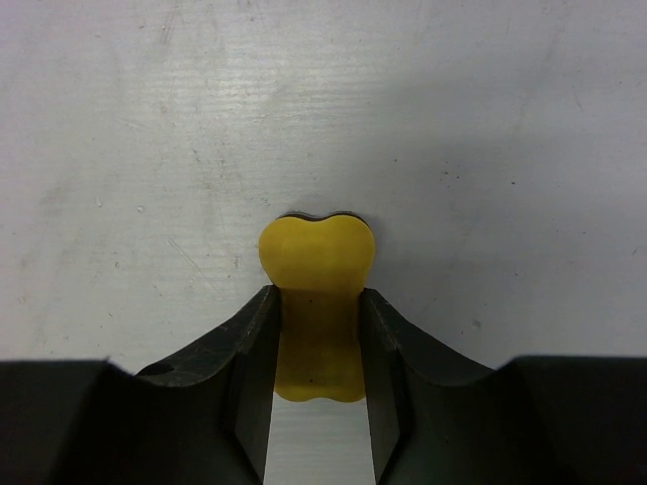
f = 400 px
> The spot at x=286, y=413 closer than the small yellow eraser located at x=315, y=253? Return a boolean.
false
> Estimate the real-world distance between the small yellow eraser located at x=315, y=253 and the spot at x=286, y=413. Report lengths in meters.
0.086 m
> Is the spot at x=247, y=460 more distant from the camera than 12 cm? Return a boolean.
false
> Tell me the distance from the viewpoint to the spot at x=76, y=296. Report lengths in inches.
6.7 in
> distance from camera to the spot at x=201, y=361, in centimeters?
7.8 cm
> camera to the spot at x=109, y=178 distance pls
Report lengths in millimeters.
154 mm
